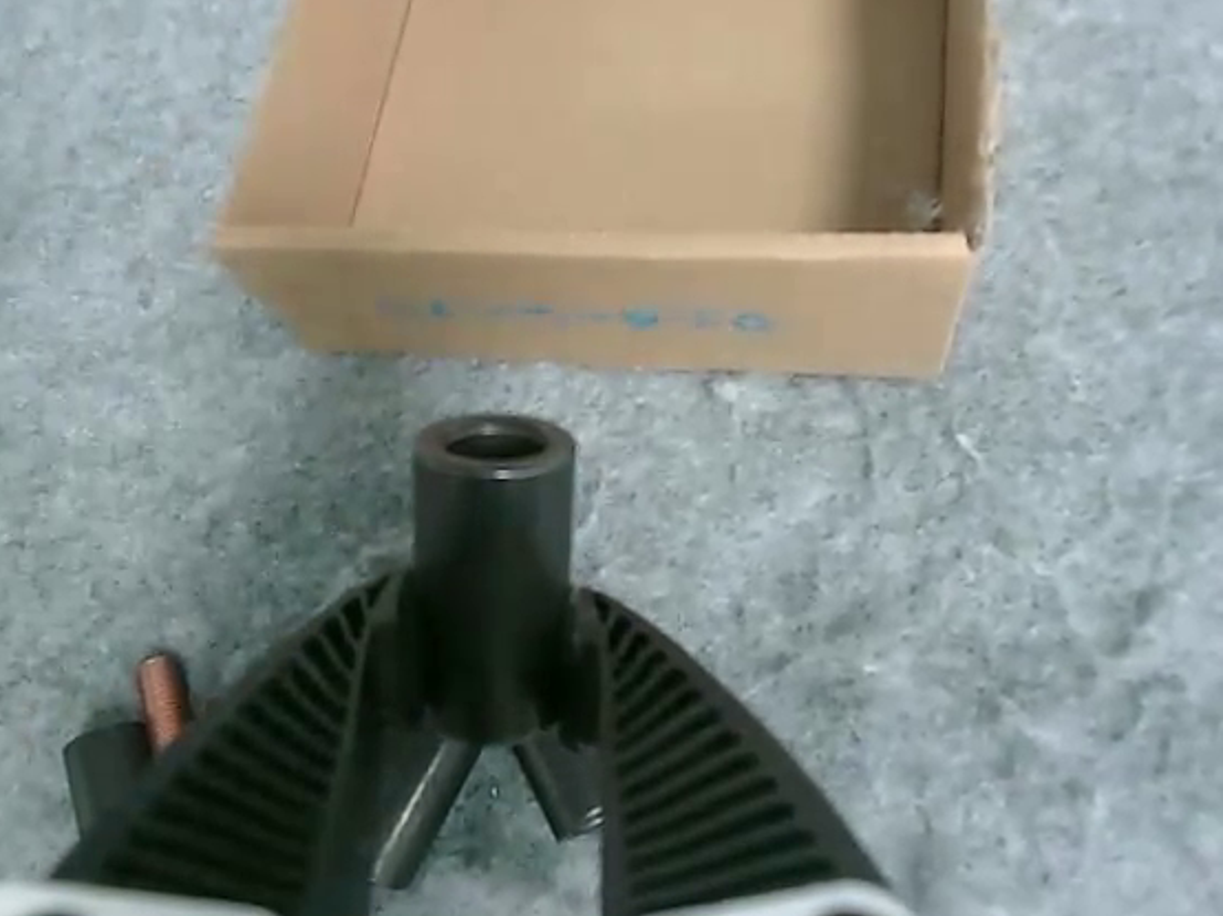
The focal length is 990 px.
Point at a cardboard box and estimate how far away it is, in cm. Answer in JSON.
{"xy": [608, 305], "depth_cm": 20.2}
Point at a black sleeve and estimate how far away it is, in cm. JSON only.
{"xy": [495, 548], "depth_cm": 11.7}
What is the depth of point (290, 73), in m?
0.233
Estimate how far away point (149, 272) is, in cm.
28.2
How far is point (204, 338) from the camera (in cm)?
26.7
